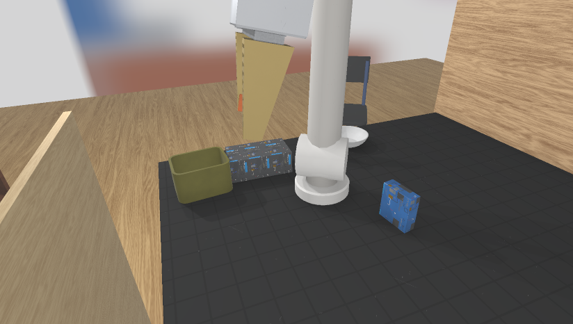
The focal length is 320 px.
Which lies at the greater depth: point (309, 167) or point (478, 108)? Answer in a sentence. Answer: Of the two, point (309, 167) and point (478, 108), the farther is point (478, 108).
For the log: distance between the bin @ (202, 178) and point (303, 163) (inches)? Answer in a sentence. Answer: Between the bin @ (202, 178) and point (303, 163), the distance is 9.9 inches.
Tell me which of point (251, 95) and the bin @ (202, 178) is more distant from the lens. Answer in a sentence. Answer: Of point (251, 95) and the bin @ (202, 178), the one farther from the camera is the bin @ (202, 178).
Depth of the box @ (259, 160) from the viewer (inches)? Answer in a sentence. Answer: The box @ (259, 160) has a depth from the camera of 34.1 inches.
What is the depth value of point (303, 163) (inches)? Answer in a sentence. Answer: In camera coordinates, point (303, 163) has a depth of 29.6 inches.
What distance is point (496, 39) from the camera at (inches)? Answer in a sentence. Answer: Point (496, 39) sits 39.5 inches from the camera.
